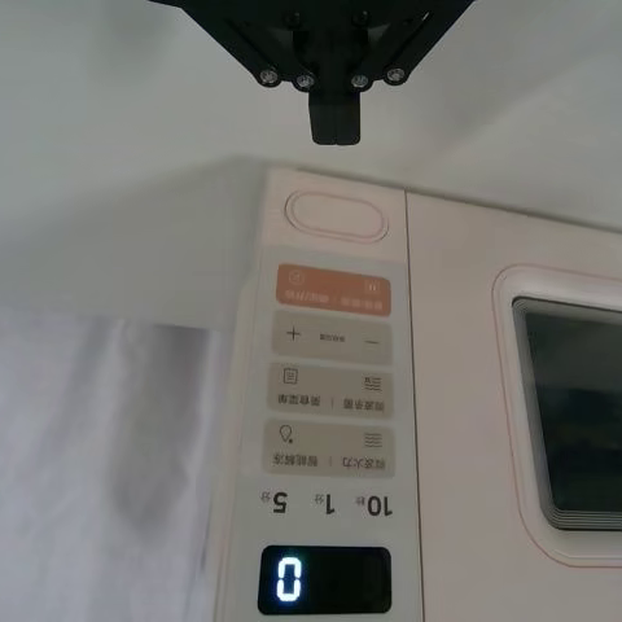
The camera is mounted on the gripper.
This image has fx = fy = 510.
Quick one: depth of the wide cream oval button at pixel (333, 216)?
The camera sees the wide cream oval button at pixel (333, 216) at a depth of 27.9 cm.
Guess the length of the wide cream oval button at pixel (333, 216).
Judging from the image, the wide cream oval button at pixel (333, 216) is about 5.7 cm long.
